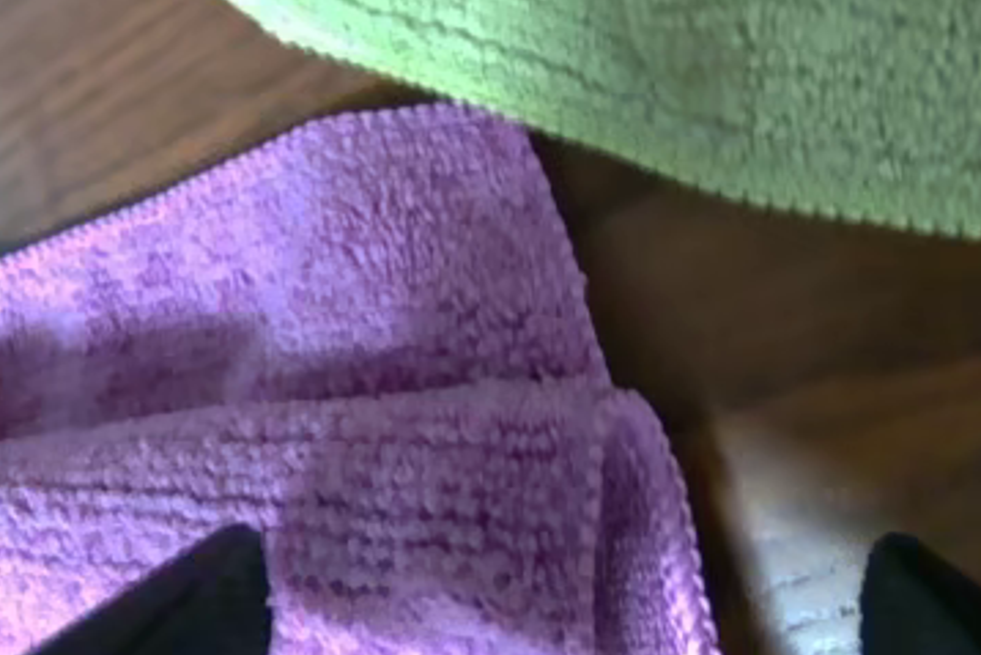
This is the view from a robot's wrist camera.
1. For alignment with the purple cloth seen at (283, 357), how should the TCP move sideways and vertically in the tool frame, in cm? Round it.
left: 4 cm and up: 1 cm
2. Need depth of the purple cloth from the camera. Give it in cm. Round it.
13 cm
